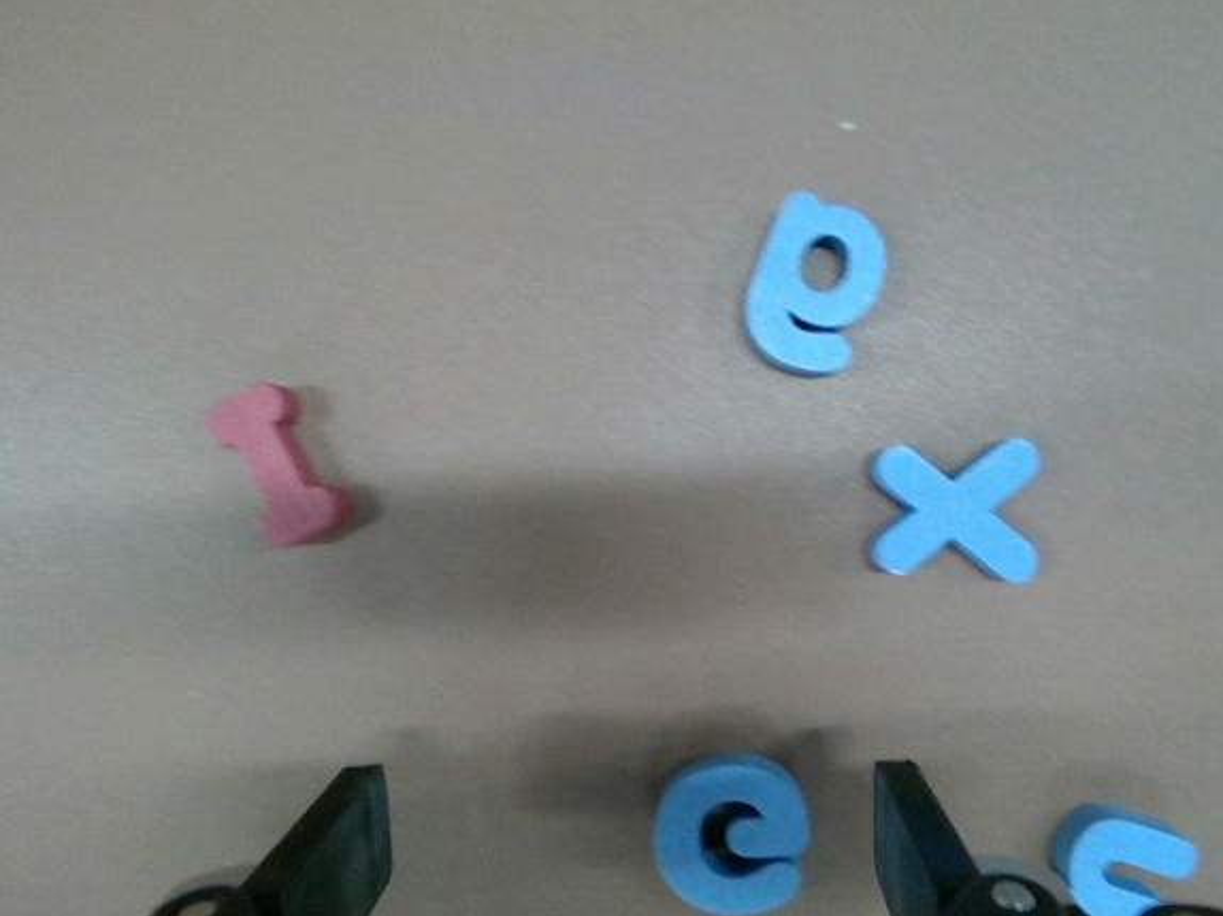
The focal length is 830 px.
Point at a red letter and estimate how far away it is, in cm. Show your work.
Location: (280, 467)
Edge pixels: (242, 393), (321, 540)
Size in the image = √((321 − 242)² + (540 − 393)²) = 167 px
Physical size ≈ 3.3 cm
Depth = focal length × physical size ÷ size in the image = 830 × 3.3 ÷ 167 = 16.4 cm
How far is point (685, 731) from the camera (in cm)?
17.2
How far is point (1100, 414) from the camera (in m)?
0.168
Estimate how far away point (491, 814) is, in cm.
17.3
